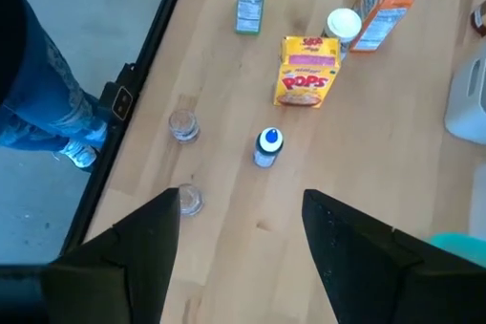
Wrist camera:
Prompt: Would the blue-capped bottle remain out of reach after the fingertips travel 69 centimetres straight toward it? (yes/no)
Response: no

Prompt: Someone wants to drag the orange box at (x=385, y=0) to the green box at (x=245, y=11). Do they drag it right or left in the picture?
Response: left

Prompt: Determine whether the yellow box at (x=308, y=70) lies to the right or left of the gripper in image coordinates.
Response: right

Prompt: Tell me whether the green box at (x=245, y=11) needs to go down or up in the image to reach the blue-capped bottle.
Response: down

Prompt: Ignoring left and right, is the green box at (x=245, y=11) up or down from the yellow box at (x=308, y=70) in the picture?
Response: up

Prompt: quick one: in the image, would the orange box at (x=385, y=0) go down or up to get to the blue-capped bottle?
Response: down

